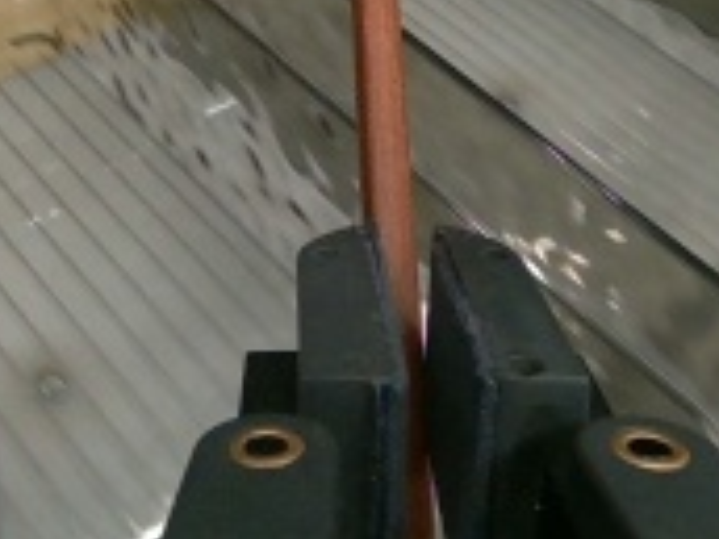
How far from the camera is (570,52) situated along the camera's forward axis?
346 millimetres

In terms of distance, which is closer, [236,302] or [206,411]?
[206,411]

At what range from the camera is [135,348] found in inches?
9.83

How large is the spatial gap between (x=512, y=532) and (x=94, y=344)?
190 millimetres

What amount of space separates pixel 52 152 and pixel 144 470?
11.3 centimetres

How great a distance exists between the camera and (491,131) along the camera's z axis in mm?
217

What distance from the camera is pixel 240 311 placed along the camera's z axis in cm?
26.1

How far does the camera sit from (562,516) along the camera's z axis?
7.6 cm

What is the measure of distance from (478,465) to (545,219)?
0.477 feet

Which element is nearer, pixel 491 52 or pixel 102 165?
pixel 102 165

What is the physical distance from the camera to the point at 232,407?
0.244 metres

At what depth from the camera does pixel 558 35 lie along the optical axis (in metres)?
0.351

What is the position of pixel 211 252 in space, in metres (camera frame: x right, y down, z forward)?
(-0.045, -0.005, 0.271)

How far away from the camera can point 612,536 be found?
66 mm

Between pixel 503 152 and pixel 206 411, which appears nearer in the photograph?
pixel 503 152

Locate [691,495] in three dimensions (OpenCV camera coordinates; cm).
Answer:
(2.4, 1.6, 6.7)

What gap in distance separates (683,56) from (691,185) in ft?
0.217
